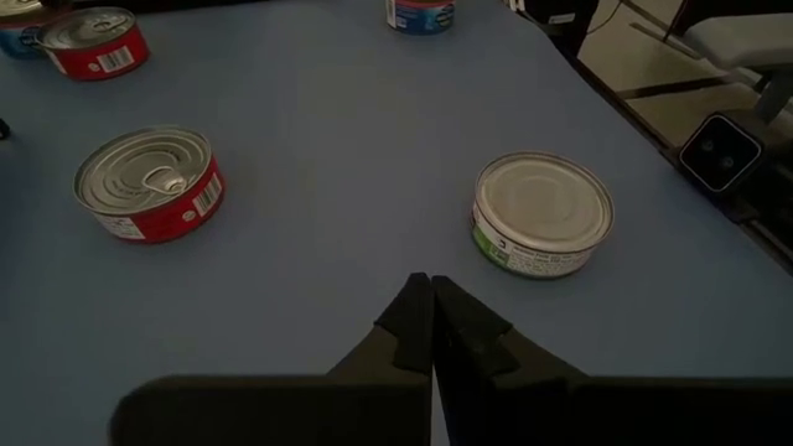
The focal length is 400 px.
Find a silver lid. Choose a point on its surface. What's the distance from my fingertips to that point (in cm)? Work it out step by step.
Where the fingertips would meet: at (436, 296), depth: about 11.0 cm
Silver lid: at (543, 200), depth: about 24.8 cm
Ahead = object depth - fingertip depth = 24.8 - 11.0 = 13.8 cm
Right of the fingertips: about 7.9 cm
Down from the fingertips: about -3.5 cm
Total distance = sqrt(ahead^2 + right^2 + down^2) = sqrt(13.8^2 + 7.9^2 + (-3.5)^2) = 16.3 cm
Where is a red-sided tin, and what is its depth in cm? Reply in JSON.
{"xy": [150, 185], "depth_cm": 25.2}
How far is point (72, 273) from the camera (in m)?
0.245
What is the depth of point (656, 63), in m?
1.894
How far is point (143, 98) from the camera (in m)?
0.359
